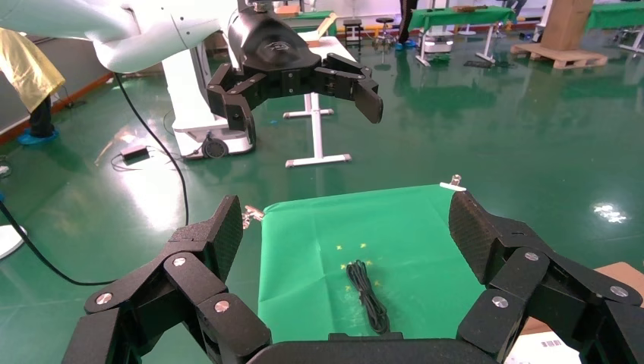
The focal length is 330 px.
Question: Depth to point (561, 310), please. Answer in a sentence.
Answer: Relative to the camera, point (561, 310) sits at a depth of 9.4 cm.

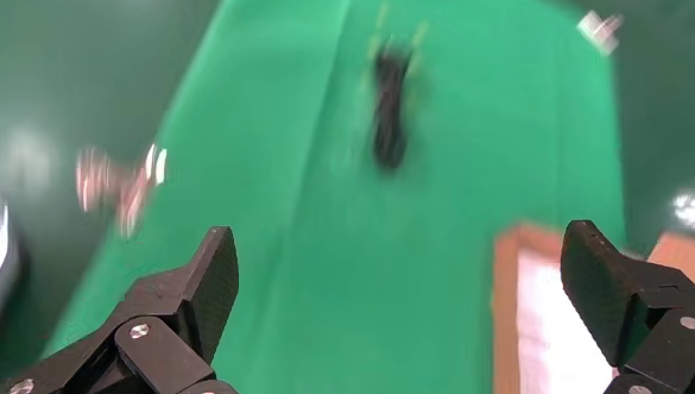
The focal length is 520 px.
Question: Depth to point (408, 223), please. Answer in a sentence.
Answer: Relative to the camera, point (408, 223) sits at a depth of 60.6 cm.

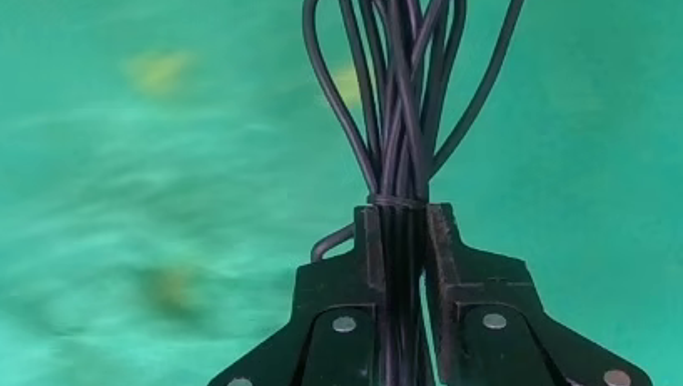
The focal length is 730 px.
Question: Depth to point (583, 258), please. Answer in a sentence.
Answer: Relative to the camera, point (583, 258) sits at a depth of 22.1 cm.

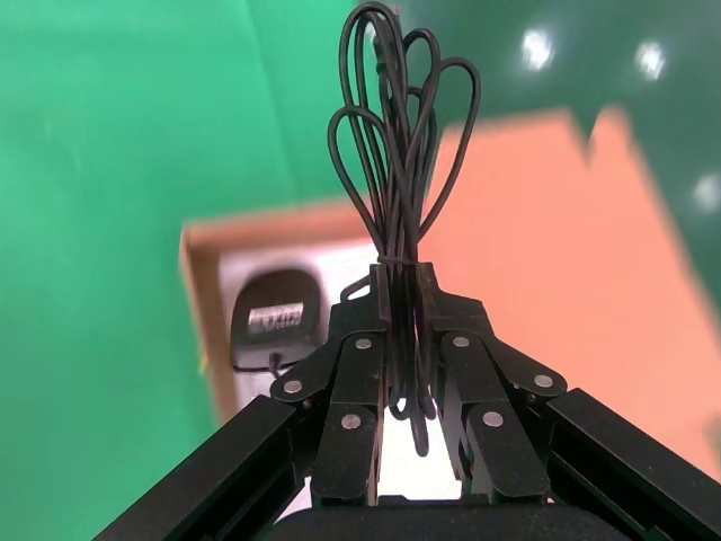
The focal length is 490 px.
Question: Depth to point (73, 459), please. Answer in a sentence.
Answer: Relative to the camera, point (73, 459) sits at a depth of 28.7 cm.

